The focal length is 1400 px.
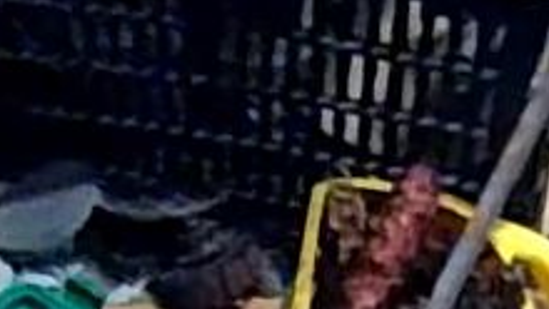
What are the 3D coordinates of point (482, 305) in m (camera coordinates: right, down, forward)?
(0.141, 0.102, 0.952)

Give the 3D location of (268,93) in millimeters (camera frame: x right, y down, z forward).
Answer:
(-5, -48, 1096)

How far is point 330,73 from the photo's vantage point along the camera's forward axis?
106.2 centimetres

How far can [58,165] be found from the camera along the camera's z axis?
3.802 ft

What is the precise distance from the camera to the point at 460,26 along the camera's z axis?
99.7 cm

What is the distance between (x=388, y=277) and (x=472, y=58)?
17.3cm

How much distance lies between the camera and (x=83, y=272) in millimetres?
1109

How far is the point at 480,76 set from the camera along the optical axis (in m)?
1.015

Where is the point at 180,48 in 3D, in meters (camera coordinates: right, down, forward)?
(-0.073, -0.082, 1.089)

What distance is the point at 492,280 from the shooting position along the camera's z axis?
95.2 centimetres

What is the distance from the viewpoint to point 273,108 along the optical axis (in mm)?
1103

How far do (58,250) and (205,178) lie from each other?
0.133 meters

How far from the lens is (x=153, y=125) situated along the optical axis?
113.9 centimetres

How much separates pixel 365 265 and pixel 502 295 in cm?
9.4

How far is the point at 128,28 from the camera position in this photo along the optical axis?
1.084 metres
